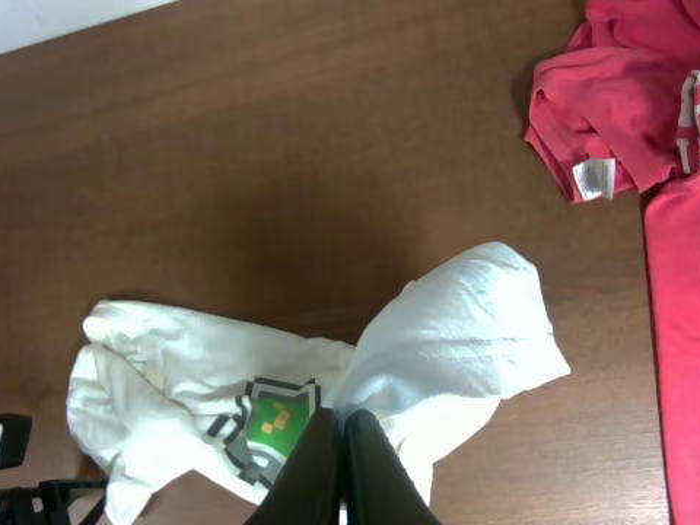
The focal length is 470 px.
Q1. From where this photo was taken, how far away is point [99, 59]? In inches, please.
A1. 21.8 in

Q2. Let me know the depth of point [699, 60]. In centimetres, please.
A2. 43.6 cm

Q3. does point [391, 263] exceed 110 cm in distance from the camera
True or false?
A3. False

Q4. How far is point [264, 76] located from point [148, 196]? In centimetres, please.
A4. 18.4 cm

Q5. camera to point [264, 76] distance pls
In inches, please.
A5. 20.3 in

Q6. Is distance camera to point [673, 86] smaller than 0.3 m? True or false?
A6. False

